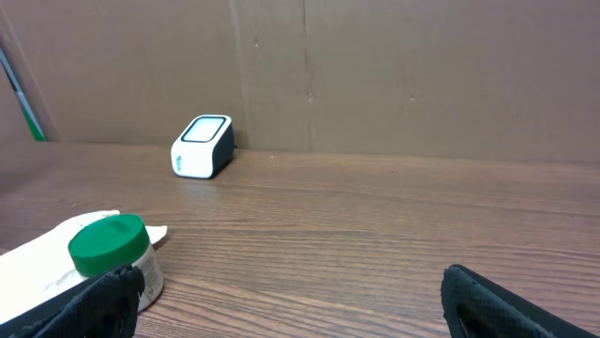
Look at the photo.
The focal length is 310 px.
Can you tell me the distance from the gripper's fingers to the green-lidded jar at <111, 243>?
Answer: 0.255 m
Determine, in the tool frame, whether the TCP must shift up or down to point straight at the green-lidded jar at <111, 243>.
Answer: down
